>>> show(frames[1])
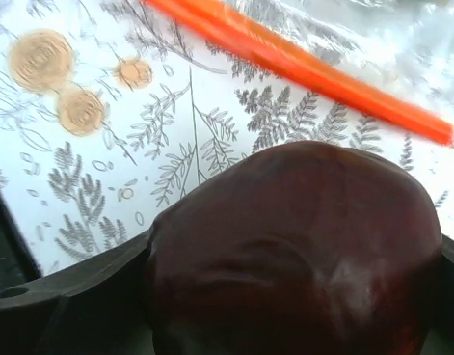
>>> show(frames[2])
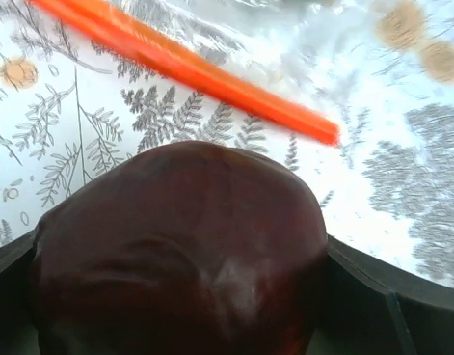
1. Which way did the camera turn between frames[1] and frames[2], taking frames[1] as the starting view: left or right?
Right.
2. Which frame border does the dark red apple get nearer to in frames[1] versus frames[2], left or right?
Right.
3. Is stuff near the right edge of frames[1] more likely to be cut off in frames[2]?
No.
